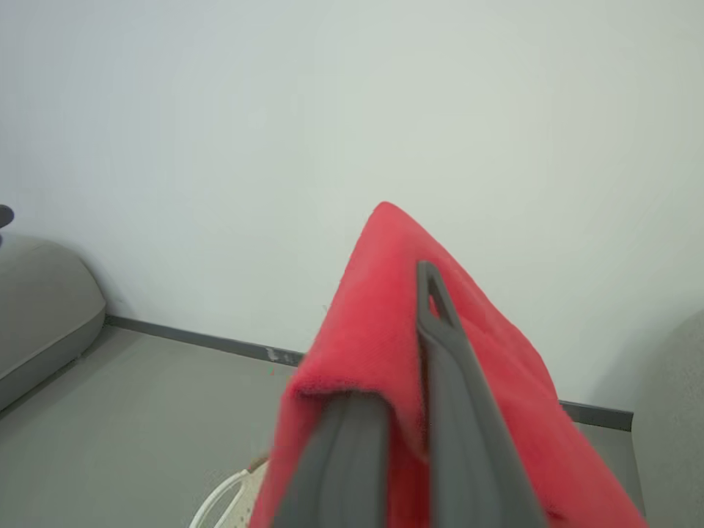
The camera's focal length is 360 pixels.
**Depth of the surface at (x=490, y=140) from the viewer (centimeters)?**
Approx. 44.2 centimeters

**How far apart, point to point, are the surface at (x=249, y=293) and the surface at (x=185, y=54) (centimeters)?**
Approx. 47.4 centimeters

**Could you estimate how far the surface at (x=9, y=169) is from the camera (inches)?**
Approx. 42.1 inches

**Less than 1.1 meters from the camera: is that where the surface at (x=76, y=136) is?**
Yes

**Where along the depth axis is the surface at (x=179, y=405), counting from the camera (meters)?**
Approx. 0.849 meters

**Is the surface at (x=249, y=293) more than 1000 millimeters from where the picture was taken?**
No

